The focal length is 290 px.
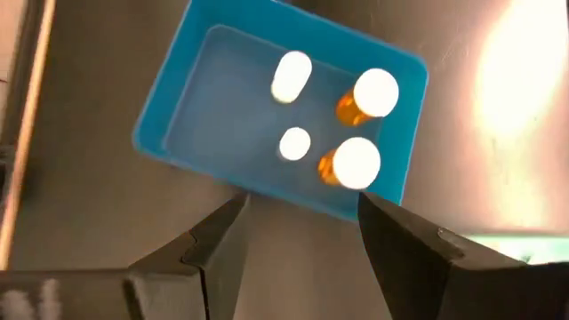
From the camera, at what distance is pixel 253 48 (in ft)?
1.107

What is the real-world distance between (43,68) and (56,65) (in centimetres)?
1.3

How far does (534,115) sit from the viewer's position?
1.311ft

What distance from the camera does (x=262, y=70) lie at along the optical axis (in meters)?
0.336

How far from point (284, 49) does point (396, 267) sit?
1.017 feet

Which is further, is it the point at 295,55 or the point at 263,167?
the point at 263,167

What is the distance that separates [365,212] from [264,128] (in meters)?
0.241

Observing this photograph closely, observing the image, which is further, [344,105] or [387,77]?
[344,105]

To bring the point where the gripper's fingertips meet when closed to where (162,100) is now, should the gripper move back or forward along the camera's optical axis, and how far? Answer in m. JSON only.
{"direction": "forward", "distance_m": 0.159}

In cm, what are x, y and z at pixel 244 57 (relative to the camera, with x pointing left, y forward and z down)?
(4.4, 33.4, -11.7)

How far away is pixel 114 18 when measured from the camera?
315 millimetres

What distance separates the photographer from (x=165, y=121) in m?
0.297

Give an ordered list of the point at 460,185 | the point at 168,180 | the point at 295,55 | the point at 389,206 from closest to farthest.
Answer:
the point at 389,206
the point at 295,55
the point at 168,180
the point at 460,185

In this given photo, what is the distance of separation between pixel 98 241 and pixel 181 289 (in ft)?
0.965

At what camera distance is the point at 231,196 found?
0.313 metres

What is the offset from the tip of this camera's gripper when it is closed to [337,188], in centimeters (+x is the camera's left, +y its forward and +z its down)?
(-5.2, 22.5, 1.6)

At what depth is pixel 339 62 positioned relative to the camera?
0.338 m

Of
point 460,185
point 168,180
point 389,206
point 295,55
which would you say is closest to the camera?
point 389,206

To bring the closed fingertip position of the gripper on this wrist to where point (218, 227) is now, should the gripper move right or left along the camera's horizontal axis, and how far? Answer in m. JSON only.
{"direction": "left", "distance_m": 0.028}

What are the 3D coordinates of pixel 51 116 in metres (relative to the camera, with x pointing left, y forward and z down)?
(0.237, 0.291, -0.042)

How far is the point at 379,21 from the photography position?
37.5 centimetres

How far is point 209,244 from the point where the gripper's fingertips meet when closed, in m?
0.050

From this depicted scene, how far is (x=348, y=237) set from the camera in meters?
0.330

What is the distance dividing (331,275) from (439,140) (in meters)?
0.217

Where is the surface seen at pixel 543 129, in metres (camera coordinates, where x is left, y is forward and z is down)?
(-0.364, 0.399, -0.040)

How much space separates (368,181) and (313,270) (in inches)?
4.77
